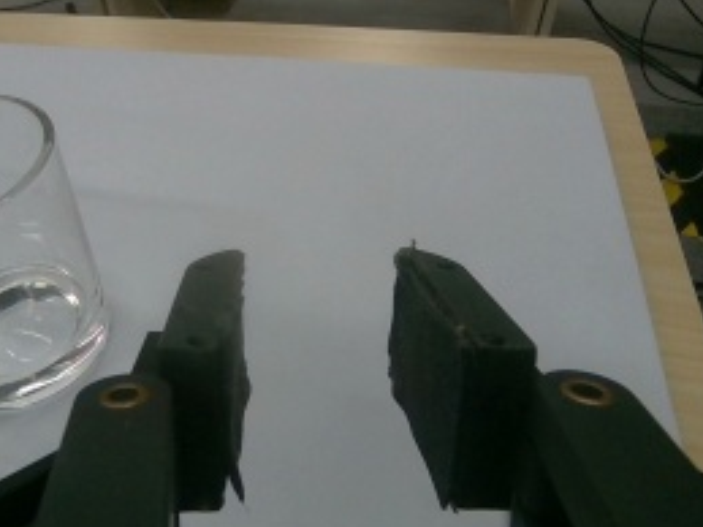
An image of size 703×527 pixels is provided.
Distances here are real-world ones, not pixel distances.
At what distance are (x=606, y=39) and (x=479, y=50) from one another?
5.335ft

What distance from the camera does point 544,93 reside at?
1.125 feet

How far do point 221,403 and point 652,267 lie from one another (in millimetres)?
249

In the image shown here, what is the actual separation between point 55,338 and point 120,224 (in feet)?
0.290

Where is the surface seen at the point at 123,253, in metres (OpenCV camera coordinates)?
(-0.099, -0.004, 0.245)

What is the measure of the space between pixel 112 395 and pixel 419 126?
0.893ft

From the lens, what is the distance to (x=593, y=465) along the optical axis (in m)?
0.061

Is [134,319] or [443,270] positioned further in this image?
[134,319]

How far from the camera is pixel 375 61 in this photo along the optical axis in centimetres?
40.7

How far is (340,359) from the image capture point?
0.214 metres

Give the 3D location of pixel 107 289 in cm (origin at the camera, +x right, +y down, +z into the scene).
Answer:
(-10.0, 1.1, 23.1)

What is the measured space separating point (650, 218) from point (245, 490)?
0.229 metres

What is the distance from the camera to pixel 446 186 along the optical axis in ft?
0.932

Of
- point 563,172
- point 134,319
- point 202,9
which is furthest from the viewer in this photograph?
point 202,9

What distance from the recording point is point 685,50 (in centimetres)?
180.4

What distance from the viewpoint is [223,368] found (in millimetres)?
76

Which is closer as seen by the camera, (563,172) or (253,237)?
(253,237)

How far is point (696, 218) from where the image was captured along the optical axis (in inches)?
50.49

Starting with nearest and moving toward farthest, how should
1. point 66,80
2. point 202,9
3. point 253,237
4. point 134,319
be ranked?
point 134,319, point 253,237, point 66,80, point 202,9

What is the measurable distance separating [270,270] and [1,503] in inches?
7.22

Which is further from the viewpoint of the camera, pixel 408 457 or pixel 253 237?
pixel 253 237

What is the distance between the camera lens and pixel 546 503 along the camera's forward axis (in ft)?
0.237

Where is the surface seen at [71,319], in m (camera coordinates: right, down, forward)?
(-0.092, 0.018, 0.184)
